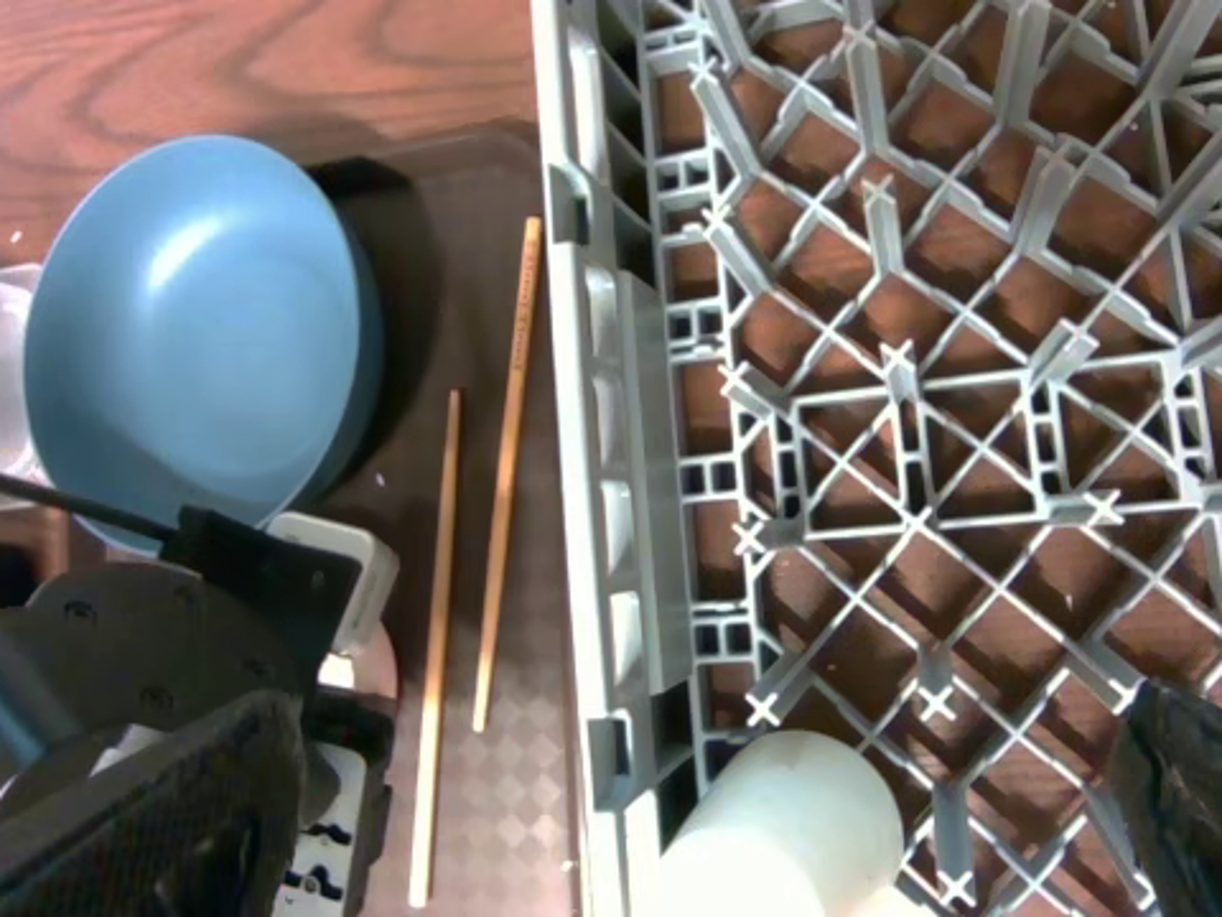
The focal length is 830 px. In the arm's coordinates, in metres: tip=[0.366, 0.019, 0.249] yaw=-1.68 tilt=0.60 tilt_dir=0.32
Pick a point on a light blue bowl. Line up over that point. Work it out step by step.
Light blue bowl: at (202, 340)
Spot straight below the gripper: (863, 607)
Offset right in the picture: about -0.346 m
Offset up in the picture: about 0.131 m
Picture right, in the arm's axes = (cos(yaw), sin(yaw)) = (cos(-1.68), sin(-1.68)) = (-0.109, -0.994)
Picture up, in the arm's axes = (-sin(yaw), cos(yaw)) = (0.994, -0.109)
Move = offset right * picture right + offset up * picture up = -0.346 * (-0.109, -0.994) + 0.131 * (0.994, -0.109) = (0.168, 0.330) m
Goal = tip + move = (0.366, 0.019) + (0.168, 0.330) = (0.534, 0.349) m
Length of the move = sqrt(0.168^2 + 0.330^2) = 0.370 m
Lined up already (within 0.02 m)? 0.370 >= 0.02, so no
